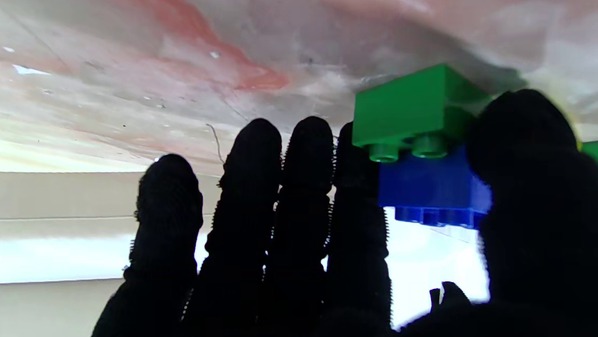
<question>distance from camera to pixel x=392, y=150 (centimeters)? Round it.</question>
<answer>around 9cm</answer>
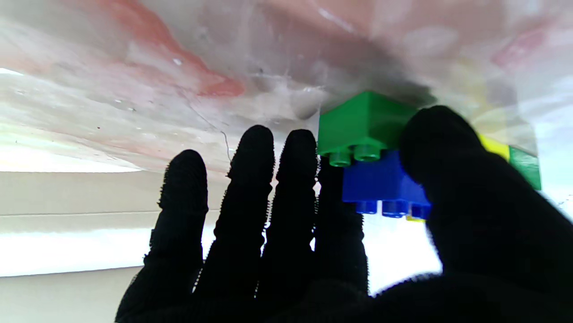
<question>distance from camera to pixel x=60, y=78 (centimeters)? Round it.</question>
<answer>around 11cm</answer>
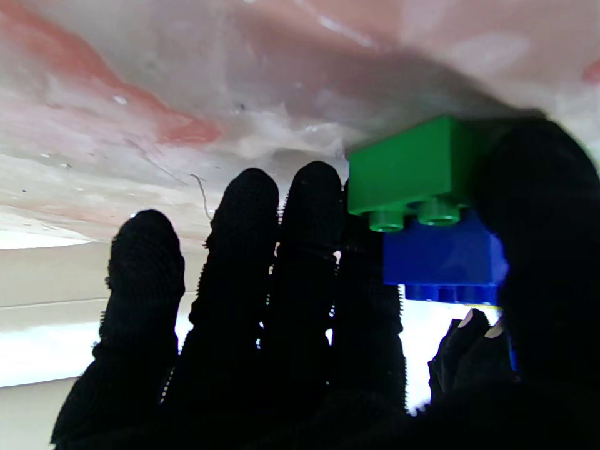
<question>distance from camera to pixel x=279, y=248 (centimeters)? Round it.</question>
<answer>around 10cm</answer>
